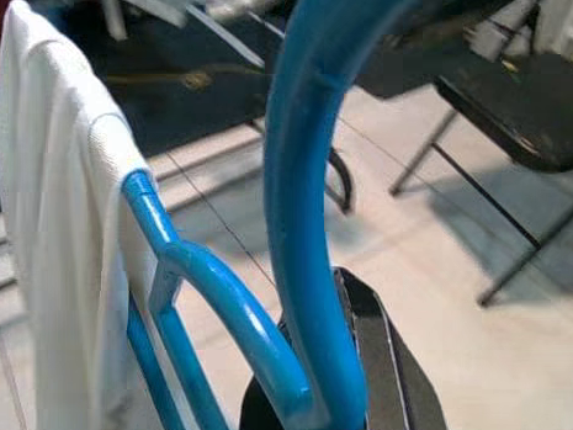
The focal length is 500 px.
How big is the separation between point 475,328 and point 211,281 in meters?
0.982

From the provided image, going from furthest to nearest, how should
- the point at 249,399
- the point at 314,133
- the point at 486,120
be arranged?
the point at 486,120
the point at 249,399
the point at 314,133

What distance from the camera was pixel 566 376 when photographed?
89.3cm

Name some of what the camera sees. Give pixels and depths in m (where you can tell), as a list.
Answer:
- white garment (56,263)
- black folding chair (530,113): 0.916 m

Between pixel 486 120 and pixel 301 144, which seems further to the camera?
pixel 486 120

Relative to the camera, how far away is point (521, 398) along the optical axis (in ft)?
2.849

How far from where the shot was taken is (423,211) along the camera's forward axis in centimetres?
121.8

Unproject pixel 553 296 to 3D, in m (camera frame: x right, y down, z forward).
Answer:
(0.556, 0.169, 1.025)

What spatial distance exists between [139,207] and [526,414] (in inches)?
35.87

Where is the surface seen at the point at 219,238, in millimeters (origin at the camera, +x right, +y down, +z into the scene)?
(-151, 53, 1125)

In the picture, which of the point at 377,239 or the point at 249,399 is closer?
the point at 249,399

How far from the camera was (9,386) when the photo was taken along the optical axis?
2.846ft

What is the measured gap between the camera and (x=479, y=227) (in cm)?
117.2

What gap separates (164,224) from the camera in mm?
134

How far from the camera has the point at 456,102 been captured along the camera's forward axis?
0.948 m

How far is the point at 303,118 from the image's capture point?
0.174 ft

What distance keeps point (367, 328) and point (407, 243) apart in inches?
43.03
